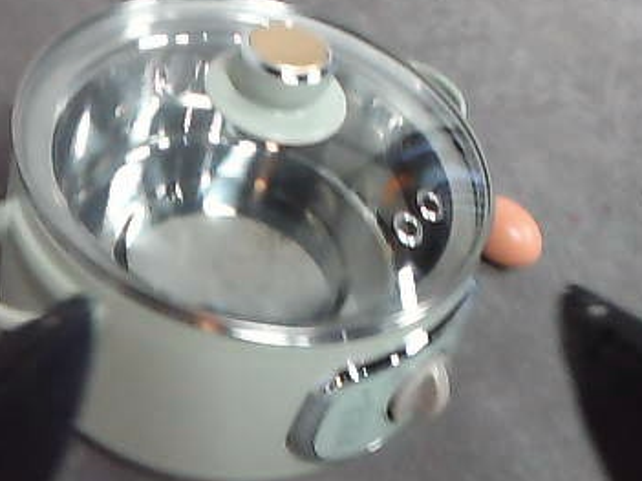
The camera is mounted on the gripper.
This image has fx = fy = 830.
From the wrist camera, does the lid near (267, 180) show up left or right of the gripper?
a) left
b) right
a
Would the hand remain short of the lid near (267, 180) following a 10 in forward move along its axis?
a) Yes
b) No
a
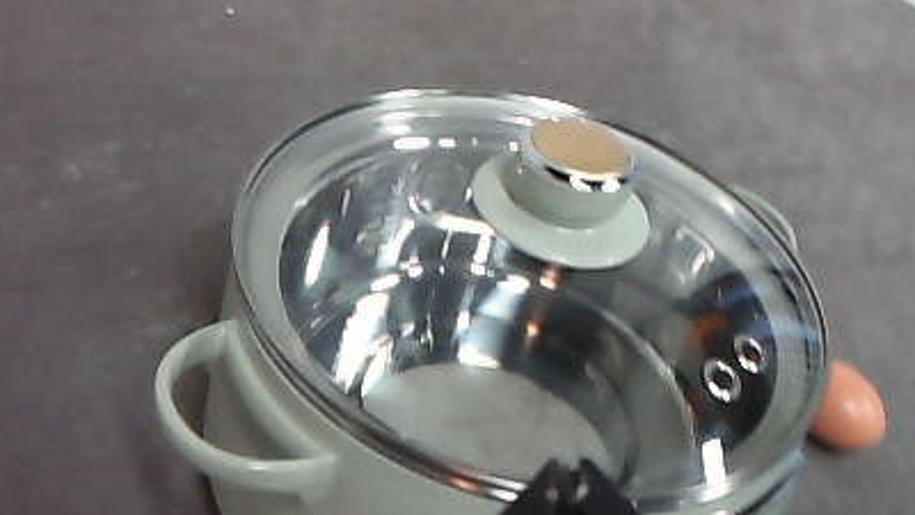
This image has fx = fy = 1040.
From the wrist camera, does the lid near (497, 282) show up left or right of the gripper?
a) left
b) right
a
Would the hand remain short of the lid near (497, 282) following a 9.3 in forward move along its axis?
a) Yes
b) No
a
